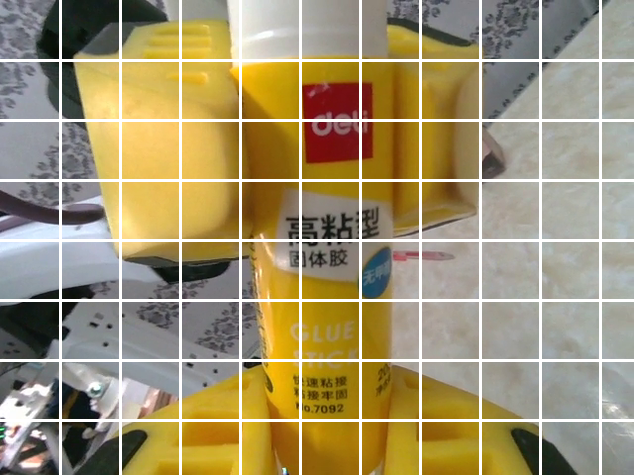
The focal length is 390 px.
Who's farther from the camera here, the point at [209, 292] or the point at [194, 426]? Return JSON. {"result": "point at [209, 292]"}
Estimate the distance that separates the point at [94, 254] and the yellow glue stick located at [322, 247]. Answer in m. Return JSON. {"result_m": 0.256}
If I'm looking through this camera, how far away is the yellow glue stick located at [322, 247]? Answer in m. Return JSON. {"result_m": 0.058}
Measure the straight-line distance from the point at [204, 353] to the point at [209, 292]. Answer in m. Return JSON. {"result_m": 0.339}
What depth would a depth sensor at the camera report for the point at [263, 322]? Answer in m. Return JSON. {"result_m": 0.068}
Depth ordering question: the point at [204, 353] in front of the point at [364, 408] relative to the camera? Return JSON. {"result": false}
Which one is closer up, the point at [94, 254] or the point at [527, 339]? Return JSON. {"result": "point at [94, 254]"}
